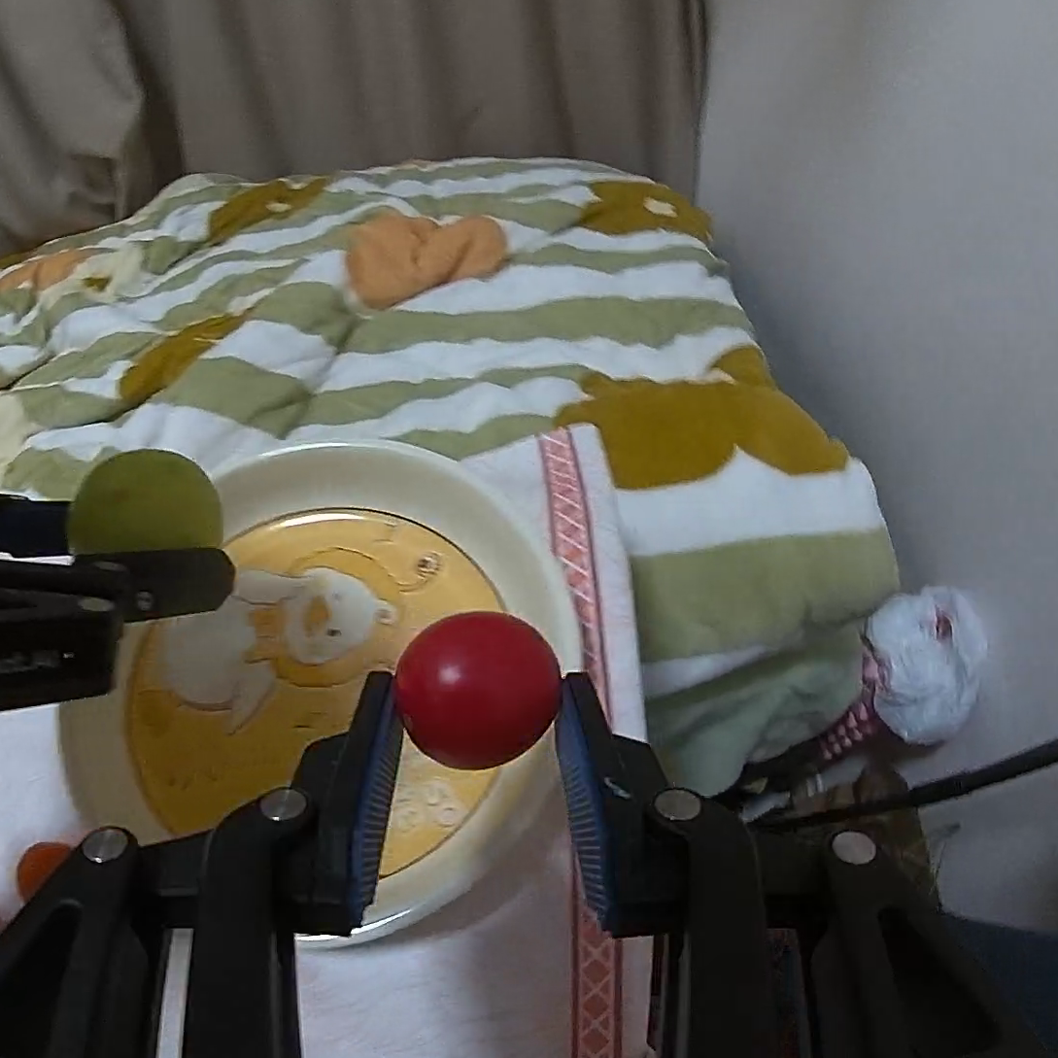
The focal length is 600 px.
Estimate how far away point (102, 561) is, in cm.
12.4
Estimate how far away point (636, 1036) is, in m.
0.129
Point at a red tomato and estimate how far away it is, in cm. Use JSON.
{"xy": [480, 680], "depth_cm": 10.2}
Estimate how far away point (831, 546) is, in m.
0.351
